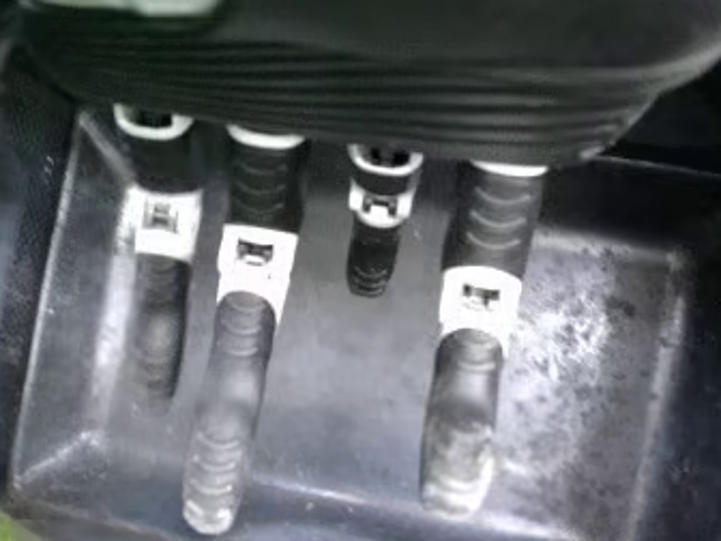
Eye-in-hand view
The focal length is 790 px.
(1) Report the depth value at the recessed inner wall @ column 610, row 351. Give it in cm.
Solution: ~30.7 cm
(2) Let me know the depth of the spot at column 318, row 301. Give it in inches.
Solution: ~12.9 in
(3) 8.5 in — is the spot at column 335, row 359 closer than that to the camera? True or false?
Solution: false
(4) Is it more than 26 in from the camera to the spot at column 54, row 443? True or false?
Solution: false
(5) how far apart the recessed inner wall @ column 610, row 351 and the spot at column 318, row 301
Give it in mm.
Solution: ~122 mm
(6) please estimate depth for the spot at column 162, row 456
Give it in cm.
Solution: ~33.5 cm
